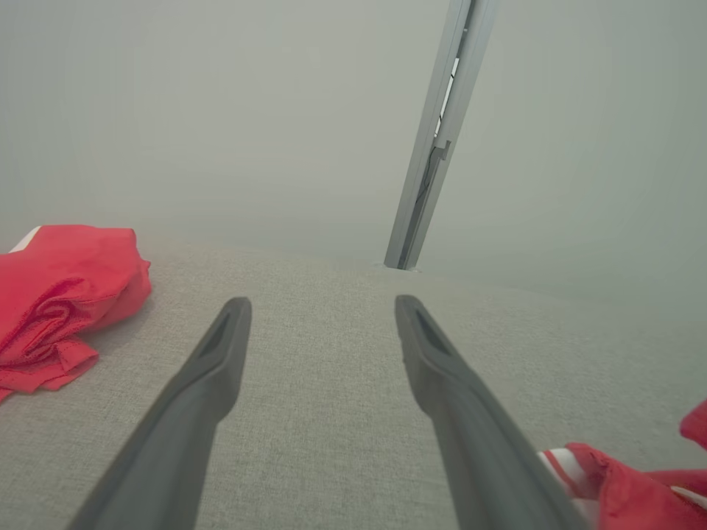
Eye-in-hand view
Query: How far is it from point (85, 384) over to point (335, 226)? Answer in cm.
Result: 55.4 cm
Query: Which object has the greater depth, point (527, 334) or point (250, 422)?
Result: point (527, 334)
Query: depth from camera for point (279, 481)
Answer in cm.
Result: 18.2 cm
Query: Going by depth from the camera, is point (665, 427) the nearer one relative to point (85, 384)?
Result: no
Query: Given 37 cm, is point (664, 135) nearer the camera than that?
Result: no
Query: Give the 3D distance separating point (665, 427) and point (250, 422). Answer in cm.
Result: 30.3 cm
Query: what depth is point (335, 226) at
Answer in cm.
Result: 72.6 cm
